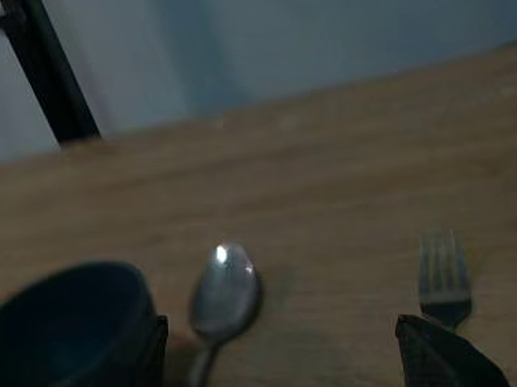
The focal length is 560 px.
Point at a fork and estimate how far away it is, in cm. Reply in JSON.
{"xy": [443, 279], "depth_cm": 26.8}
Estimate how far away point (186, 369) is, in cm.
27.6
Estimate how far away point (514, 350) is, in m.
0.22
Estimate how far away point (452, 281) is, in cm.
26.5
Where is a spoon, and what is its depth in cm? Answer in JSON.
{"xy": [227, 296], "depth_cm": 29.6}
